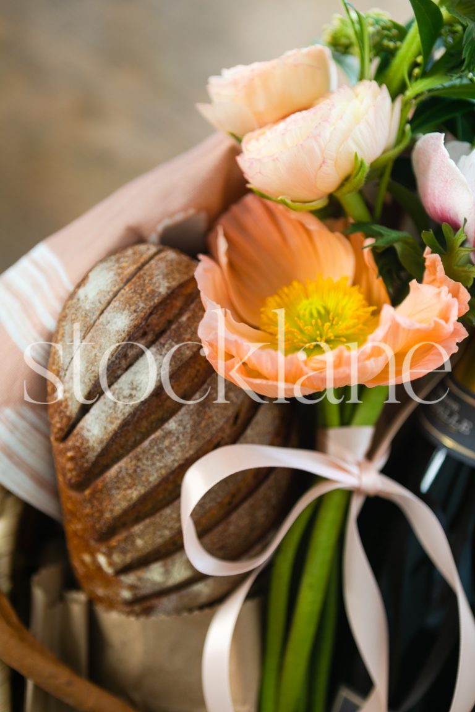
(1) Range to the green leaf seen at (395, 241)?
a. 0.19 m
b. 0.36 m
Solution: b.
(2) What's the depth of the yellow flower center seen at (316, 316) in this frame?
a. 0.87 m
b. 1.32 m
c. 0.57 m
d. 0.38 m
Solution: d.
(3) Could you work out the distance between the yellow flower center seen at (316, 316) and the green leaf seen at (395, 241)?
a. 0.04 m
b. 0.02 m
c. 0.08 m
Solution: a.
